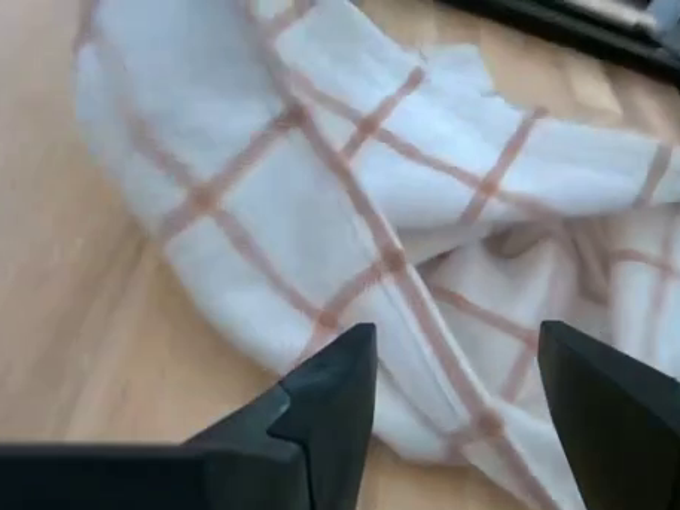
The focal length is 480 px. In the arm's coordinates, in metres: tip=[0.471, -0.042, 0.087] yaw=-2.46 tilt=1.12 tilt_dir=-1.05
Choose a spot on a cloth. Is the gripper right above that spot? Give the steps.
Cloth: pixel (351, 194)
Going straight down, the gripper lands at: (358, 479)
Gap right in the picture ~ -0.024 m
Gap up in the picture ~ 0.078 m
Picture right, in the arm's axes = (cos(yaw), sin(yaw)) = (cos(-2.46), sin(-2.46)) = (-0.777, -0.630)
Picture up, in the arm's axes = (-sin(yaw), cos(yaw)) = (0.630, -0.777)
Move = gap right * picture right + gap up * picture up = -0.024 * (-0.777, -0.630) + 0.078 * (0.630, -0.777) = (0.068, -0.045) m
Goal = tip + move = (0.471, -0.042) + (0.068, -0.045) = (0.539, -0.087) m
Length of the move = sqrt(0.068**2 + (-0.045)**2) = 0.082 m
Lined up (within 0.02 m)? 0.082 >= 0.02, so no
